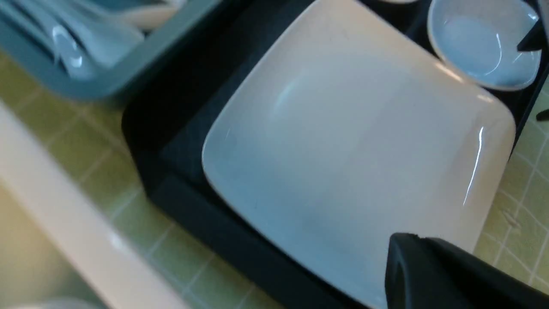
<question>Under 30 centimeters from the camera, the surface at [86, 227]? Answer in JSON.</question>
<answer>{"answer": true}</answer>
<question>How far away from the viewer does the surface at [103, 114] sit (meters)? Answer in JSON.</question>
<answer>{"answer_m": 0.32}</answer>
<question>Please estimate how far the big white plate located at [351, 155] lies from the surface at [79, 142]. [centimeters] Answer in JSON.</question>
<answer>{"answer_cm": 23}</answer>
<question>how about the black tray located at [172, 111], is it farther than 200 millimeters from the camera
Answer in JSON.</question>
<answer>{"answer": true}</answer>
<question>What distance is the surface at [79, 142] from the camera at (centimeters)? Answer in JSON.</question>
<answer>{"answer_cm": 31}</answer>
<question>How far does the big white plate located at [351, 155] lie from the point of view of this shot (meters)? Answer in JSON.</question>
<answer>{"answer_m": 0.35}</answer>
